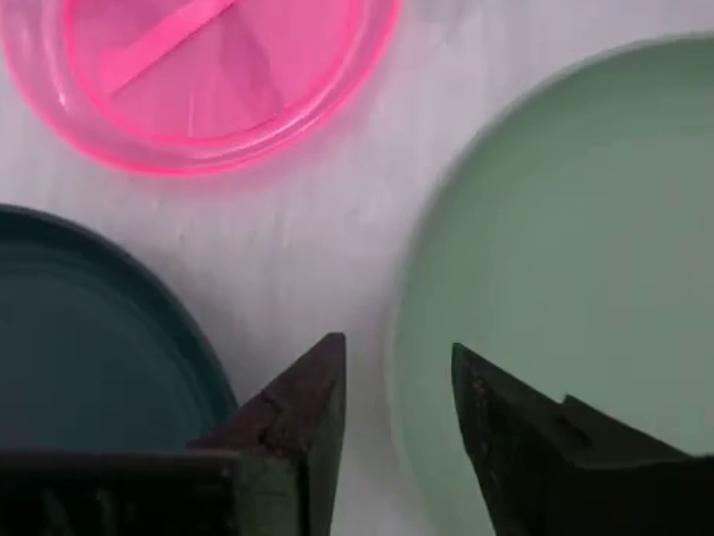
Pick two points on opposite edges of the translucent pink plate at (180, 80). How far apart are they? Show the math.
Actual size ≈ 13.6 cm
Edge pixels: (17, 83), (358, 83)
Size in the image = 358 − 17 = 341 px
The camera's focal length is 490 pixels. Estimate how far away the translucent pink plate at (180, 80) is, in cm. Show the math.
Distance from the camera = focal length × actual size ÷ size in the image = 490 × 13.6 ÷ 341 = 19.5 cm
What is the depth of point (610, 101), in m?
0.174
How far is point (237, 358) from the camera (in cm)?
17.6
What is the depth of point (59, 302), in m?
0.170
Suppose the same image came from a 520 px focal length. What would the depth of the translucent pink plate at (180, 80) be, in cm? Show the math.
Distance from the camera = focal length × actual size ÷ size in the image = 520 × 13.6 ÷ 341 = 20.7 cm
